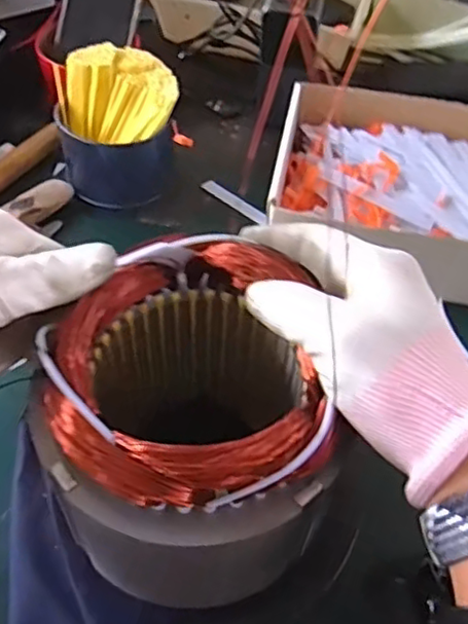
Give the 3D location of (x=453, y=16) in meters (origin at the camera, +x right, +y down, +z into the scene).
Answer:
(0.255, -0.345, 0.745)

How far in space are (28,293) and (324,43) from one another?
554mm

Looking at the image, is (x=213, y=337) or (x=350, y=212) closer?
(x=213, y=337)

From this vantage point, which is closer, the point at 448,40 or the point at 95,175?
the point at 95,175

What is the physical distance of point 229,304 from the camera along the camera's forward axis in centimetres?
35.6

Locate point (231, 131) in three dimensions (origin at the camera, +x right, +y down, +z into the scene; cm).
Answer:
(-0.2, -19.3, 69.5)

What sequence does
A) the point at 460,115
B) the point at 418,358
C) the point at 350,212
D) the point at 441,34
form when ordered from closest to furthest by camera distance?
the point at 418,358 → the point at 350,212 → the point at 460,115 → the point at 441,34

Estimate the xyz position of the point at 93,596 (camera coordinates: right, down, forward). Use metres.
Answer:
(-0.079, 0.160, 0.378)

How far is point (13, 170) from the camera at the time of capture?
62.4 cm

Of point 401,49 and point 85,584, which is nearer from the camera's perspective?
point 85,584

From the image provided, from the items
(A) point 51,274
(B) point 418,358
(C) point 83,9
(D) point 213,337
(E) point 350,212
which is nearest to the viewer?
(B) point 418,358

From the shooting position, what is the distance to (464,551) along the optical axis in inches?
9.77

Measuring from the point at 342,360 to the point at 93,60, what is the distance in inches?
16.48

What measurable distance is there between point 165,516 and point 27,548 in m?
0.16

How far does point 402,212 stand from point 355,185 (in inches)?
1.81

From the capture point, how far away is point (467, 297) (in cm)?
53.7

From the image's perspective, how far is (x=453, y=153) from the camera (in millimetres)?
591

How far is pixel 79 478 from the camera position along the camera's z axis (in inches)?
11.41

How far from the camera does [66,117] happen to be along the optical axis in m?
0.58

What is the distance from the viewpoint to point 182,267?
345 mm

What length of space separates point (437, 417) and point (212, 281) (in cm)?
14.5

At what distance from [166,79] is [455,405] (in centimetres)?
41.5

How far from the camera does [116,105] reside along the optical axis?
1.872 ft
